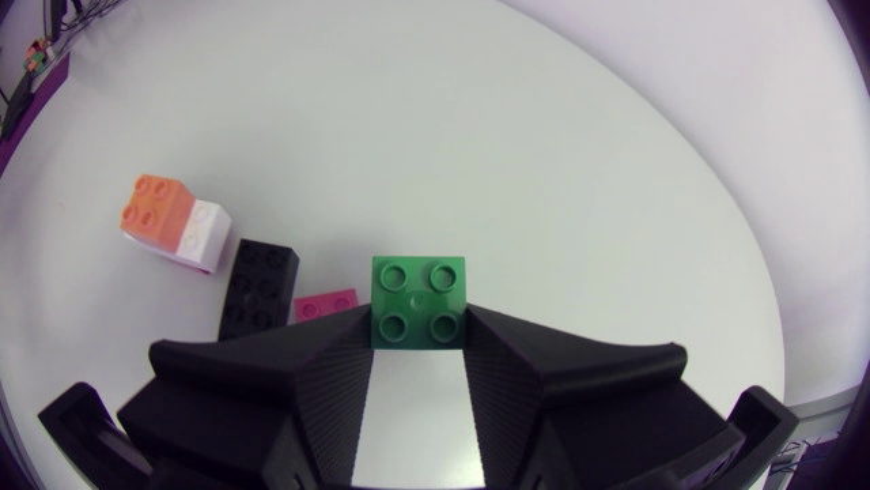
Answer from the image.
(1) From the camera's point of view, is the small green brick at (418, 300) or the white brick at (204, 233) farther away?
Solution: white brick
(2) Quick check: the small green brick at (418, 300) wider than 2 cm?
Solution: yes
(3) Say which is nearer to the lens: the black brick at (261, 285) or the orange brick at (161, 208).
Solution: orange brick
